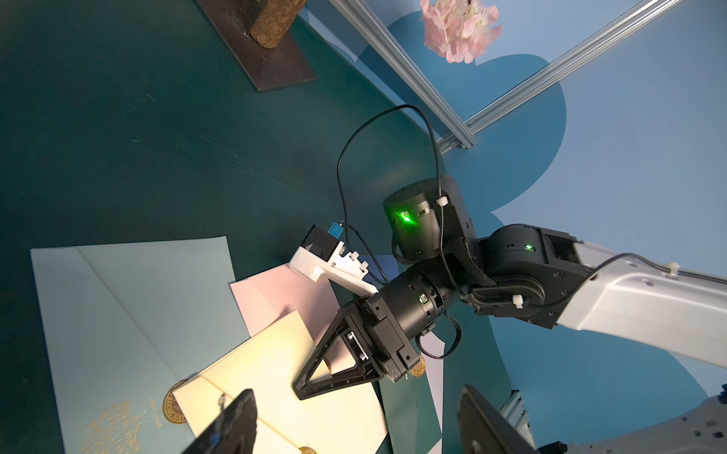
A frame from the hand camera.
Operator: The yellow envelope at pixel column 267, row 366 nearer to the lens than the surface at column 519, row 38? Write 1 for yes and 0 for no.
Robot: 1
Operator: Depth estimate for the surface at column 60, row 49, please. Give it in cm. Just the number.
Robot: 18.3
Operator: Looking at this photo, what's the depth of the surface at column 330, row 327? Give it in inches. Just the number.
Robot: 9.4
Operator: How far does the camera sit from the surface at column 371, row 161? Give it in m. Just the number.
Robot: 0.449
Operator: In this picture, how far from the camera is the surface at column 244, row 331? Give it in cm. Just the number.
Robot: 21.7
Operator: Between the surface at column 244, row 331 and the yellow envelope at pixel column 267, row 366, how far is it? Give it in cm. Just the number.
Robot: 3.5
